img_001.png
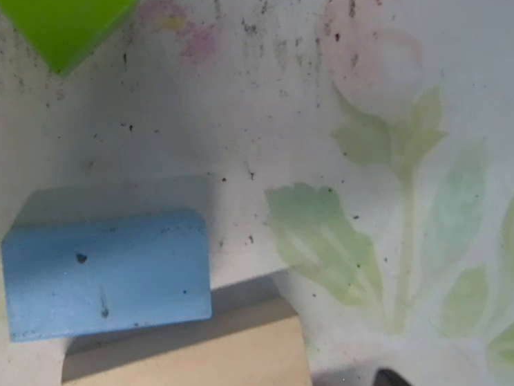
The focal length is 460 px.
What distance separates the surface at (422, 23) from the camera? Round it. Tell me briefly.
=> 17 cm or so.
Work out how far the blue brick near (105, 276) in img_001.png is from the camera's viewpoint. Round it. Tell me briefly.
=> Approximately 14 cm.
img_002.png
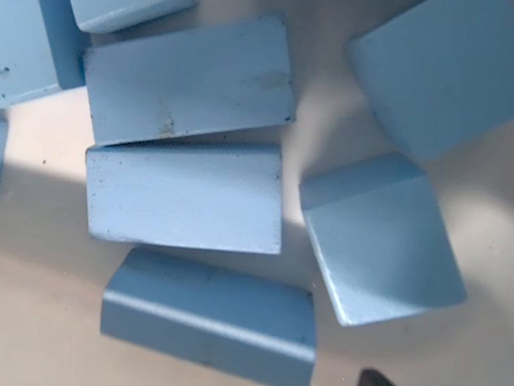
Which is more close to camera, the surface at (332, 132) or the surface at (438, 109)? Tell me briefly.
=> The surface at (438, 109), I think.
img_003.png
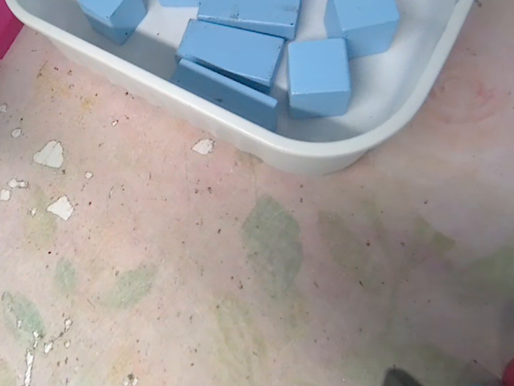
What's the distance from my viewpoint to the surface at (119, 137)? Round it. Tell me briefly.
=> Around 29 cm.
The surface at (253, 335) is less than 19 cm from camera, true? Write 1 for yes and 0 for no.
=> 0
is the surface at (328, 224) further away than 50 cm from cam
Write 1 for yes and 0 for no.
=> 0
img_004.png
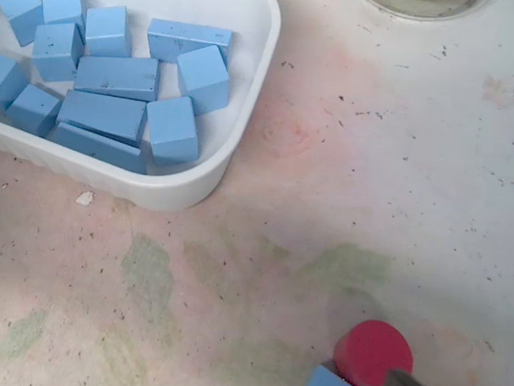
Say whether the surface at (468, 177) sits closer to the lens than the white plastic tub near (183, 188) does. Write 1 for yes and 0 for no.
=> 0
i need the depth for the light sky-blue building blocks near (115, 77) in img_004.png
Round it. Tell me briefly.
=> About 33 cm from the camera.
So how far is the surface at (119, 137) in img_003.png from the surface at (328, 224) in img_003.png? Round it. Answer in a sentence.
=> I get 13 cm.
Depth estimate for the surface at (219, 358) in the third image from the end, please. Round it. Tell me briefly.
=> Roughly 14 cm from the viewpoint.
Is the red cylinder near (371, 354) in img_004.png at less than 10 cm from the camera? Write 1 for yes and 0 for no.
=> 0
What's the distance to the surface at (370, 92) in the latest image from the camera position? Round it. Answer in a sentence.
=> The depth is 36 cm.
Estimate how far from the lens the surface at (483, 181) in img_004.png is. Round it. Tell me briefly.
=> Approximately 34 cm.
